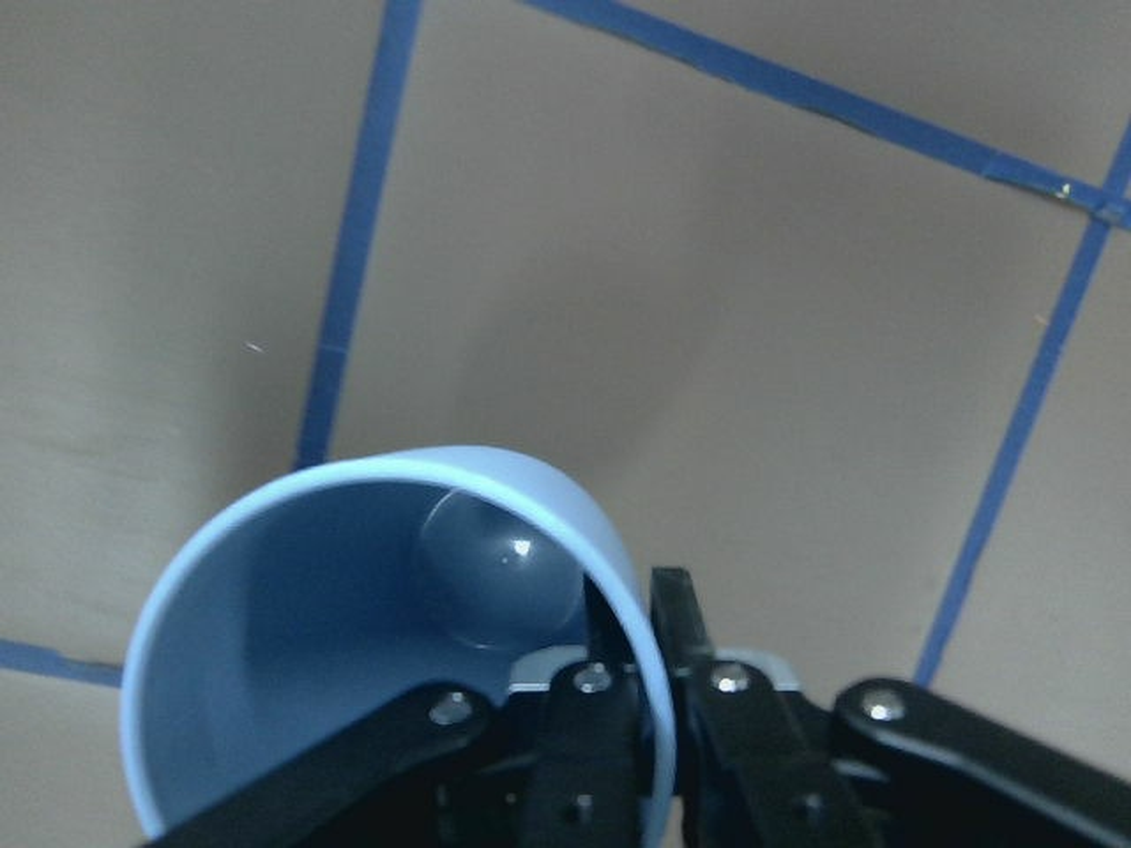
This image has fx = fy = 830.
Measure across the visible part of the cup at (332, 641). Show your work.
True span ≈ 7.8 cm
Edges: (131, 638), (655, 647)
Apparent span = √((655 - 131)² + (647 - 638)²) = 524 px
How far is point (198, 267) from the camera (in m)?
0.225
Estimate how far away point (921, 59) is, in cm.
25.4
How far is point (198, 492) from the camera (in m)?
0.242
